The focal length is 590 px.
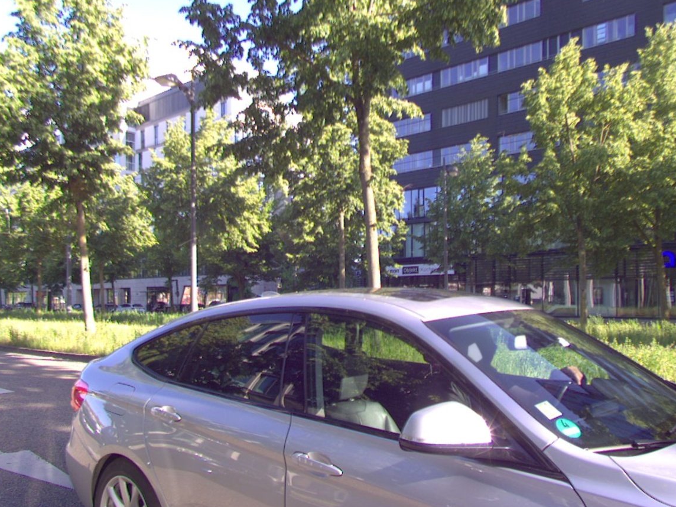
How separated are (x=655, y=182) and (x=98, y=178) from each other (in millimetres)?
15855

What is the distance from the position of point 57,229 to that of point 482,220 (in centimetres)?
3025

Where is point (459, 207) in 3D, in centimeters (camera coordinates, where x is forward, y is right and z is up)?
(3197, 649, 236)

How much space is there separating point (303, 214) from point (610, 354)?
24167 mm

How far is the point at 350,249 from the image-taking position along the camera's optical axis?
3734 cm

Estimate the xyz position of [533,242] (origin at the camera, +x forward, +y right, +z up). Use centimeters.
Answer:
(1985, 648, 34)

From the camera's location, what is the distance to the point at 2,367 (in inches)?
508

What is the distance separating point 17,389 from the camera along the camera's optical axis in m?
9.66

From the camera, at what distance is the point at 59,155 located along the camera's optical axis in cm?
1527

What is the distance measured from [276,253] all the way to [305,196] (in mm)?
15291

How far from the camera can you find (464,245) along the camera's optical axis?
33.3m

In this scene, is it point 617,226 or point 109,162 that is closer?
point 109,162

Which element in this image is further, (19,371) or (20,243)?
(20,243)

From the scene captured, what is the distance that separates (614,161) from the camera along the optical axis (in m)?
19.2

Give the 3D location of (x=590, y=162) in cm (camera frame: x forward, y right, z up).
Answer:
(1771, 740, 258)

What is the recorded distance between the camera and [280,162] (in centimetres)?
1175

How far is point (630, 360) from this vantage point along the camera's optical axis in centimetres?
276

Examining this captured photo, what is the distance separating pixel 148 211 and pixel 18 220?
603 inches

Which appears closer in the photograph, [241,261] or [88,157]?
[88,157]

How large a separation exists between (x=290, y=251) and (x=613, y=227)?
2050cm

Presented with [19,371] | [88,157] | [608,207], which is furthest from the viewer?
[608,207]

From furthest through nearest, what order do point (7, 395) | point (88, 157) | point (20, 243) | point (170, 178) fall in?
1. point (20, 243)
2. point (170, 178)
3. point (88, 157)
4. point (7, 395)

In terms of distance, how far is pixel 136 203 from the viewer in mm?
31625
